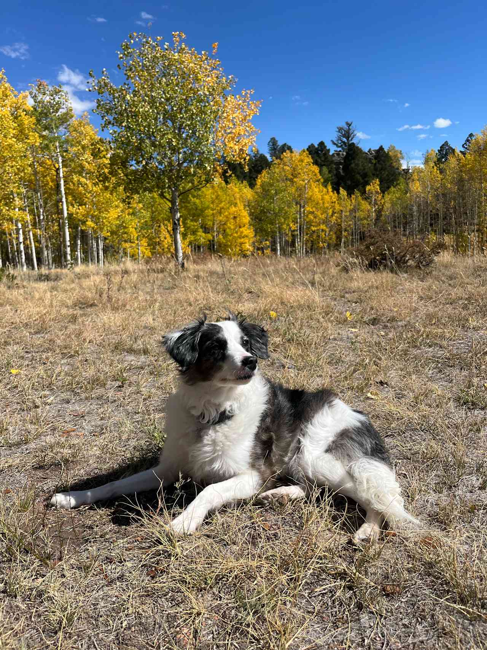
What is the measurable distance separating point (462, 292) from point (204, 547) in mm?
7292

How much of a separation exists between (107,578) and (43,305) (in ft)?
22.3

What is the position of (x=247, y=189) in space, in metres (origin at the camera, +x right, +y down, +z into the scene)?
(0.48, -16.38, 47.66)

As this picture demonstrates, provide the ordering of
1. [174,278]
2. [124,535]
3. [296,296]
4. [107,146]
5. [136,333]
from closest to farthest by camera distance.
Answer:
[124,535] → [136,333] → [296,296] → [174,278] → [107,146]

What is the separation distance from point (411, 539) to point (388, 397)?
1988 millimetres

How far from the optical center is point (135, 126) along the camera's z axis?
515 inches

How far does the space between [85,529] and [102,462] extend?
0.83m

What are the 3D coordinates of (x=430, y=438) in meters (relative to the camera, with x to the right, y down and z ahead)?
(1.59, 0.96, 3.35)

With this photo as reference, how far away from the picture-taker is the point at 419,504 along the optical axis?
8.46ft

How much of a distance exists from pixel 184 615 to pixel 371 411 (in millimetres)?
2596

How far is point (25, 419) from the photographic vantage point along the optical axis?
3783mm

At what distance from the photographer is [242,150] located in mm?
16594

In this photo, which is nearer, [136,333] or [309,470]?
[309,470]

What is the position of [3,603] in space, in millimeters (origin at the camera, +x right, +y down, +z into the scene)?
(-1106, 1284, 1824)

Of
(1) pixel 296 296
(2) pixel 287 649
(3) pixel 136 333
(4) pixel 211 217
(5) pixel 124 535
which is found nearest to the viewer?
(2) pixel 287 649

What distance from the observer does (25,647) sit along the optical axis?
1.62 metres

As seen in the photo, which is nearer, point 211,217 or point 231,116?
point 231,116

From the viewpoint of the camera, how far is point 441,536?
7.20 ft

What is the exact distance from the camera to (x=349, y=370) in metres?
4.76

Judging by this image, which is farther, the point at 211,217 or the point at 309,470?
the point at 211,217

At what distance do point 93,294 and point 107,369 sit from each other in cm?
439

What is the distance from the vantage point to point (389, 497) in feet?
7.66

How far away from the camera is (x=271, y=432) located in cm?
276
